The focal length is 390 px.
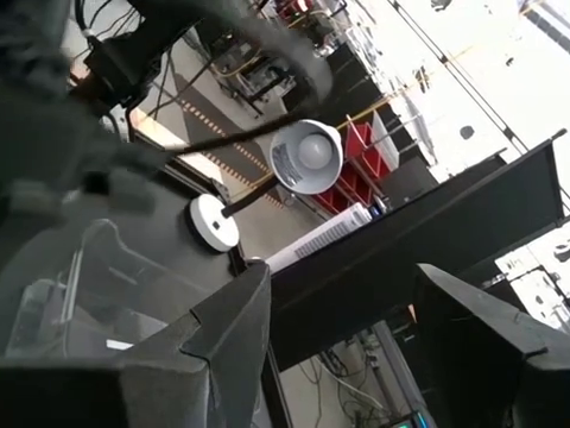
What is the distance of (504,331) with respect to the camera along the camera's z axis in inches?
2.49

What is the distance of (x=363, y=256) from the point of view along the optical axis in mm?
1511

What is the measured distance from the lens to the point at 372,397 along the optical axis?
2903 mm

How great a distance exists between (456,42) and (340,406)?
358.1 cm

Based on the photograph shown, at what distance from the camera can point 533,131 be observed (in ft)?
11.04

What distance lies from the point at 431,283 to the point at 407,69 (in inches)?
171.40

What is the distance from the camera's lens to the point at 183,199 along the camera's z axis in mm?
769

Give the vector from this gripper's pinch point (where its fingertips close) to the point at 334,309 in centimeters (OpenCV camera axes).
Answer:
(19.1, 37.9, 147.7)

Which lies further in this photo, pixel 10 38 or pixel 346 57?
pixel 346 57

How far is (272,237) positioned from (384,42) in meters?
2.53

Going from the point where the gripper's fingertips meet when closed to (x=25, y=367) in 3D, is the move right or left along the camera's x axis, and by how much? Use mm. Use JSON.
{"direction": "left", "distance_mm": 40}

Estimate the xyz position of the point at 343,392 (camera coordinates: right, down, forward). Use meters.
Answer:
(0.409, 1.237, 2.620)

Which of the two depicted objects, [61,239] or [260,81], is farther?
[260,81]

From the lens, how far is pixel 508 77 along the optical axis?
11.501 ft

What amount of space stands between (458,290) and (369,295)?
156.5 cm

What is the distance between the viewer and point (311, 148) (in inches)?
26.02

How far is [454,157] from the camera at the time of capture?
11.959 ft

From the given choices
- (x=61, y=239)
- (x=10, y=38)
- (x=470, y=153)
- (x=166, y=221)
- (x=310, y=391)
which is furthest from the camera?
(x=470, y=153)

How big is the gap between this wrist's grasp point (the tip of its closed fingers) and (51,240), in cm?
45.3

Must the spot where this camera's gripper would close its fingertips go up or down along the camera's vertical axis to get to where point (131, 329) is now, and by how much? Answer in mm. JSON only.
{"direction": "down", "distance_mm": 127}

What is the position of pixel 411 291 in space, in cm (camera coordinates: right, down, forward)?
(54.3, 33.3, 161.5)

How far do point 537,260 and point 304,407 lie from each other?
248.8 cm

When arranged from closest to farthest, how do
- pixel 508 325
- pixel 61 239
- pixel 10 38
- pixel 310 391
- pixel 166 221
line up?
pixel 508 325 < pixel 10 38 < pixel 61 239 < pixel 166 221 < pixel 310 391

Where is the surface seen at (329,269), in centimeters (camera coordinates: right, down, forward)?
(18.9, 23.2, 160.8)

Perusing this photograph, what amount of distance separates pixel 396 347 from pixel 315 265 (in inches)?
63.22

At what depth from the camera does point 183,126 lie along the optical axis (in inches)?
123.50
